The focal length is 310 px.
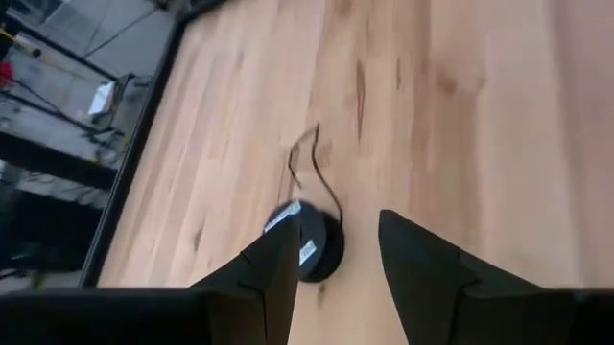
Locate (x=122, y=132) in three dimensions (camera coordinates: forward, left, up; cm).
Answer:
(264.0, 160.2, 36.4)

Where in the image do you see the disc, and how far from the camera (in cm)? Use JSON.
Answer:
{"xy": [314, 251], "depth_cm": 25.4}

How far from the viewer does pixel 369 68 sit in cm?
32.4

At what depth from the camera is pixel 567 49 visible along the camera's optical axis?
0.224 meters

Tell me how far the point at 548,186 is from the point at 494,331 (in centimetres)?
19.9

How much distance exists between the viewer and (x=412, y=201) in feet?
0.824

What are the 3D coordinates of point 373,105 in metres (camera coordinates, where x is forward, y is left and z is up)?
(0.305, -0.063, 0.068)

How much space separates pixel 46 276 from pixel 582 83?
9.323 feet

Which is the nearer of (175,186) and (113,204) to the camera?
(175,186)

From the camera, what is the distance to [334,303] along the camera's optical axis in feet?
0.859

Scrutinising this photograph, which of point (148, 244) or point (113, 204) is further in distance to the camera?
point (113, 204)

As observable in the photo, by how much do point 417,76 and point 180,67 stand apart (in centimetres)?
47.2

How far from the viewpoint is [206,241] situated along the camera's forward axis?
378 millimetres

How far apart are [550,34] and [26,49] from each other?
3.178 metres

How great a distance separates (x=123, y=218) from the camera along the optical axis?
1.684ft

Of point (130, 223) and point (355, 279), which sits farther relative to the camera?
point (130, 223)

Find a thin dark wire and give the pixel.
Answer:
(317, 170)

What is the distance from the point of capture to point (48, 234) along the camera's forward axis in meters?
2.088

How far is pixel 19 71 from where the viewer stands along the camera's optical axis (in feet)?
8.285
